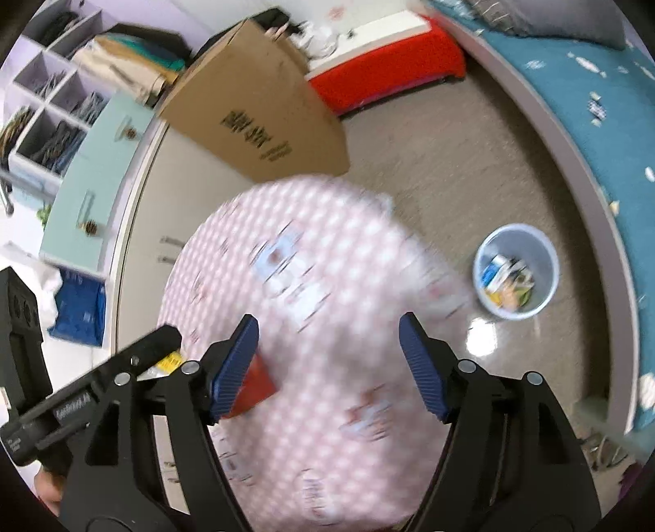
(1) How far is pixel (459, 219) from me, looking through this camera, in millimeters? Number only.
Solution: 871
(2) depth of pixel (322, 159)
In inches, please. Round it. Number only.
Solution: 44
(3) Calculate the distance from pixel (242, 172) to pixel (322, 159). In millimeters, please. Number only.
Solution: 390
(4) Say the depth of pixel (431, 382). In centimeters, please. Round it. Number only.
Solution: 7
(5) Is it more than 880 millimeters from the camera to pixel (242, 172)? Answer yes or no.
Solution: yes
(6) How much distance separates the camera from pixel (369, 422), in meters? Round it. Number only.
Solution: 0.20
